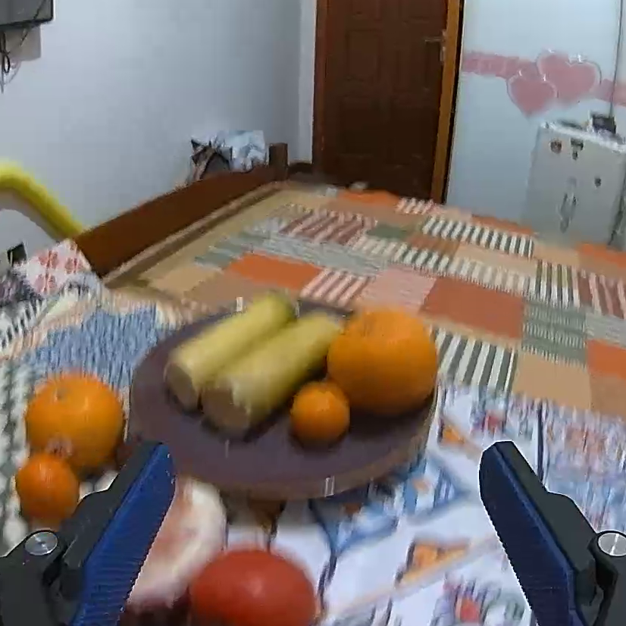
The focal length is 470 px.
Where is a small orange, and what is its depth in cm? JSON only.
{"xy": [319, 407], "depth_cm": 25.7}
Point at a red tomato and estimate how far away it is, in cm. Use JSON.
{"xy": [251, 598], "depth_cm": 14.9}
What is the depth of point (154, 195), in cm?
178.2
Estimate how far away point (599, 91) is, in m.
1.544
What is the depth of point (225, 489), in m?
0.218
